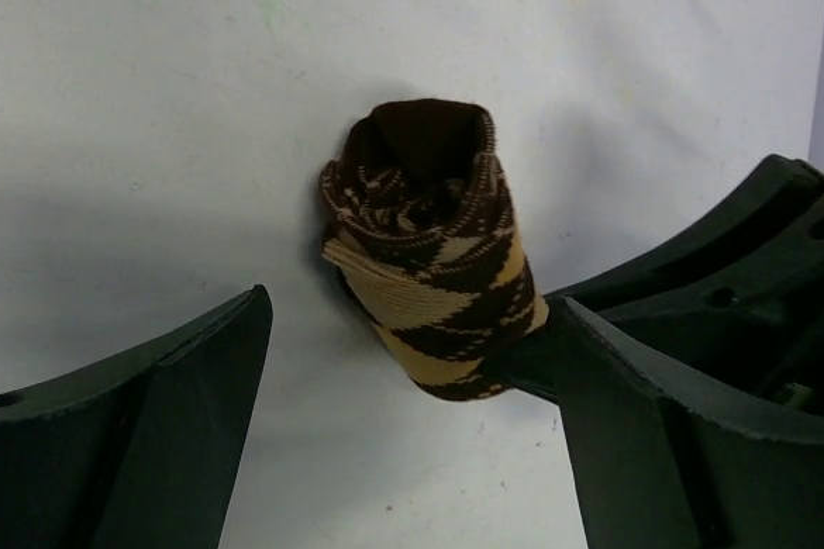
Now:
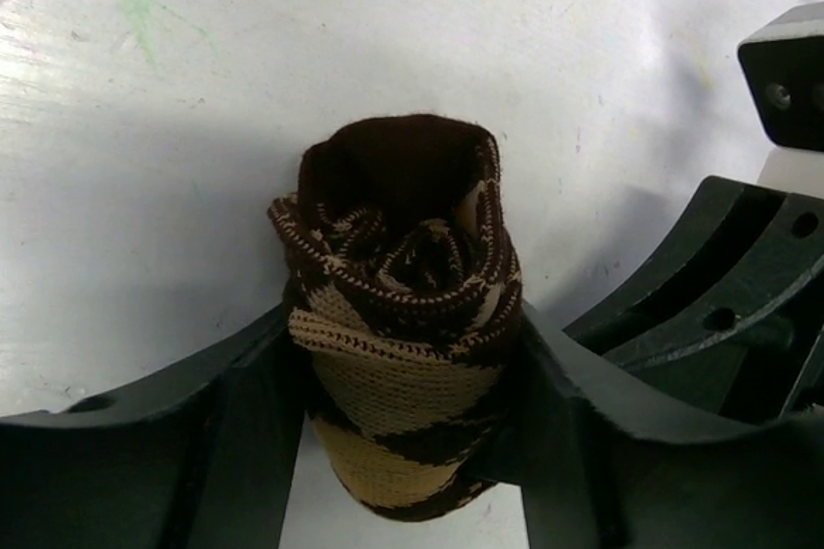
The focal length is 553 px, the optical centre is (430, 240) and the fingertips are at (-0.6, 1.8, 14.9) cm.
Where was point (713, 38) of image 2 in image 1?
[630, 66]
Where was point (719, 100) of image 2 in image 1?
[634, 114]
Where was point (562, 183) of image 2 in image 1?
[532, 165]
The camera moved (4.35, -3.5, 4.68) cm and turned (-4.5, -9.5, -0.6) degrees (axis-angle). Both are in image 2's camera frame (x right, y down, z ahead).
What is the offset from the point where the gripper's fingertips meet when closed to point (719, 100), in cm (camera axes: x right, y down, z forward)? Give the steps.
In image 1: (634, 114)
Lens distortion: small
Without the rotation = (634, 114) rotated by (4.5, 9.5, 0.6) degrees = (754, 58)
Parallax in y = 58 - 100 = -42 px
Pixels from centre = 58 - 240 = -182 px
Depth = (focal length * move down - pixels from centre * move ahead) / parallax = (553 * (-3.5) - (-182) * 4.68) / (-42) = (-1935.5 - (-851.76)) / (-42) = -1083.74 / (-42) = 25.8 cm
Right of the camera = (x - centre x) * depth / focal length = (719 - 430) * 25.8 / 553 = 13.5 cm
Down from the camera = (y - centre y) * depth / focal length = (100 - 240) * 25.8 / 553 = -6.5 cm
Offset = (right, down, depth) - fingertips = (13.5, -6.5, 25.8) - (-0.6, 1.8, 14.9) = (14.1, -8.3, 10.9) cm
Between the fingers? no
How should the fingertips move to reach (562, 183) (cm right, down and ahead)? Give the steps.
In image 1: (532, 165)
Lens distortion: small
Without the rotation = (532, 165) rotated by (4.5, 9.5, 0.6) degrees = (634, 117)
Parallax in x = 634 - 562 = 72 px
Pixels from centre = 634 - 430 = 204 px
Depth = (focal length * move right - pixels from centre * move ahead) / parallax = (553 * 4.35 - 204 * 4.68) / 72 = (2405.55 - 954.72) / 72 = 1450.83 / 72 = 20.2 cm
Right of the camera = (x - centre x) * depth / focal length = (562 - 430) * 20.2 / 553 = 4.8 cm
Down from the camera = (y - centre y) * depth / focal length = (183 - 240) * 20.2 / 553 = -2.1 cm
Offset = (right, down, depth) - fingertips = (4.8, -2.1, 20.2) - (-0.6, 1.8, 14.9) = (5.4, -3.9, 5.3) cm
Between the fingers? no
